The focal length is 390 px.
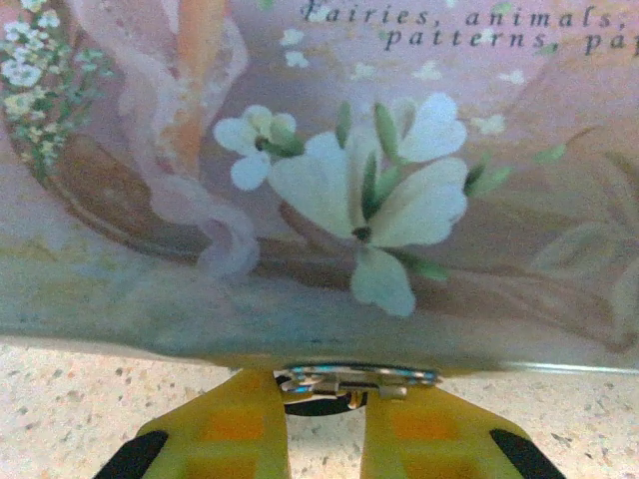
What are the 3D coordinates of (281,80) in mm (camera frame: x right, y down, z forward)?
(-6, -26, 62)

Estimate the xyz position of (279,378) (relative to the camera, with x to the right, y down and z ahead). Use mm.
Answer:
(-9, 28, 82)

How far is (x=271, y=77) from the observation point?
6.2cm

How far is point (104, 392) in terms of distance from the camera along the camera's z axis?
133 mm

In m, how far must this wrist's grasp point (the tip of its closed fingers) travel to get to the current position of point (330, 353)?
0.04

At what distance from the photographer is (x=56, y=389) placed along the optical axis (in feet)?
0.44

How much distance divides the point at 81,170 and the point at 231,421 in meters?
0.05

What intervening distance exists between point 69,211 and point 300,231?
0.04m

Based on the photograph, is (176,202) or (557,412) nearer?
(176,202)

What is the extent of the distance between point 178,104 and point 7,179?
0.097 ft

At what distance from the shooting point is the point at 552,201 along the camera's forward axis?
0.190ft

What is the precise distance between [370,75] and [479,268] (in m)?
0.03

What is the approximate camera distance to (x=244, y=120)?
6.1 cm

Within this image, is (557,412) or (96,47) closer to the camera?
(96,47)

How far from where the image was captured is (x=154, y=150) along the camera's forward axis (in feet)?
0.20

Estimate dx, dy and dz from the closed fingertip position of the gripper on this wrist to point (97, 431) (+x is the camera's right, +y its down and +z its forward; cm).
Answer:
(-7.7, 2.9, 3.7)

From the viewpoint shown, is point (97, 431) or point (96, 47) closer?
point (96, 47)

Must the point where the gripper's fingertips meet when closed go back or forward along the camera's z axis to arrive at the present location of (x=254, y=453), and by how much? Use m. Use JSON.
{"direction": "back", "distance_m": 0.035}

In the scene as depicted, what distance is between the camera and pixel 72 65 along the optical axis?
0.211 feet

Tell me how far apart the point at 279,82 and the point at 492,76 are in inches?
1.33

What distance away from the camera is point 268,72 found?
0.06 m

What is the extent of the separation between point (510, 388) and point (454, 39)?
4.49 inches

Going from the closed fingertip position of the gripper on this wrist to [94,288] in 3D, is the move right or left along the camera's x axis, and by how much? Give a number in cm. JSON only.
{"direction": "left", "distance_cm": 3.5}

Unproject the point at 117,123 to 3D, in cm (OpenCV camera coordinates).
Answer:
(-3.3, -1.9, 6.2)

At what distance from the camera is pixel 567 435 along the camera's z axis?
0.13m
